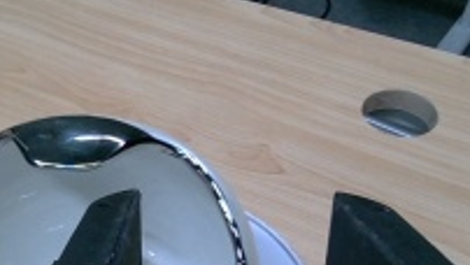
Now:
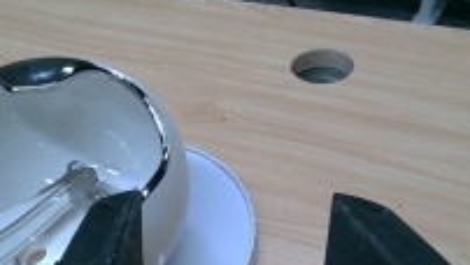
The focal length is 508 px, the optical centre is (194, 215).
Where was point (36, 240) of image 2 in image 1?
out of view
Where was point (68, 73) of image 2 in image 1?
[115, 148]
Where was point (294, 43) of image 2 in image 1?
[365, 77]
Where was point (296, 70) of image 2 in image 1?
[366, 112]
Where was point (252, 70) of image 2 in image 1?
[315, 109]
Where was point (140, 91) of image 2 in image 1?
[212, 182]
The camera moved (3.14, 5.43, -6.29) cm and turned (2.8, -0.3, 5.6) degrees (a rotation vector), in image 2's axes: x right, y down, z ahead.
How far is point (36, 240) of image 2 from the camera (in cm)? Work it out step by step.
Same point in image 1: out of view, so can't triangulate
Depth by eye ≈ 26.4 cm
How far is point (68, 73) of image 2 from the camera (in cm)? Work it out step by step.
Same point in image 1: (115, 148)
Lens distortion: small
Without the rotation = (115, 148) rotated by (-2.8, 0.3, -5.6) degrees = (113, 181)
Disparity in y = 181 - 73 = 108 px
Pixels from centre = 181 - 215 = -34 px
Depth = (focal length * move down - pixels from centre * move ahead) / disparity = (508 * 5.43 - (-34) * (-6.29)) / 108 = (2758.44 - 213.86) / 108 = 2544.58 / 108 = 23.6 cm
